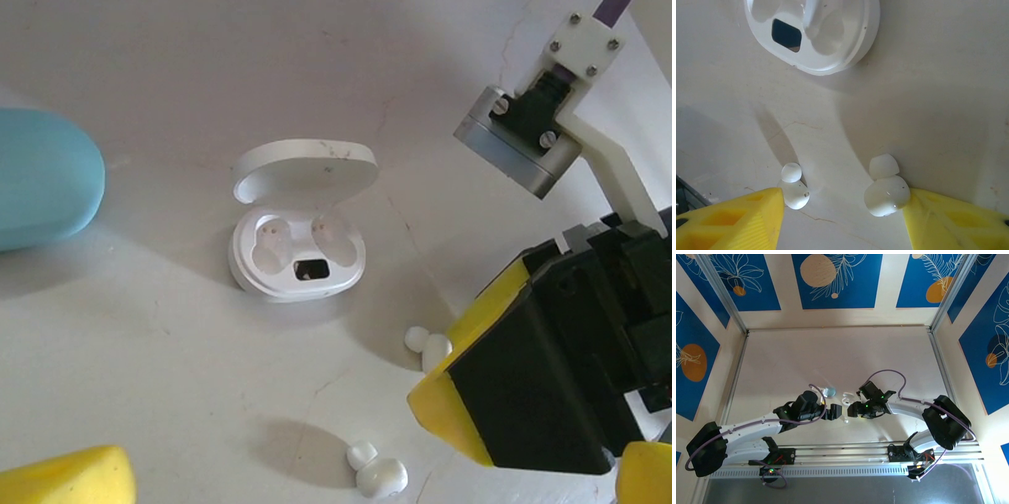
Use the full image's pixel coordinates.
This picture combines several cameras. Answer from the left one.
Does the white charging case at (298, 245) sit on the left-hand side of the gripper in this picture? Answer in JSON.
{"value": true}

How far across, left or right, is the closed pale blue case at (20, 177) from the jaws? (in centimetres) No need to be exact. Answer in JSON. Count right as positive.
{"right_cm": -11}

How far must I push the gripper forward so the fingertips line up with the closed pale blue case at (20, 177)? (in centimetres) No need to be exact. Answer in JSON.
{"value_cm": 8}

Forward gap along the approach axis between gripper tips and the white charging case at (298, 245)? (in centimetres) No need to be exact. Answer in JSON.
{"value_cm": 12}

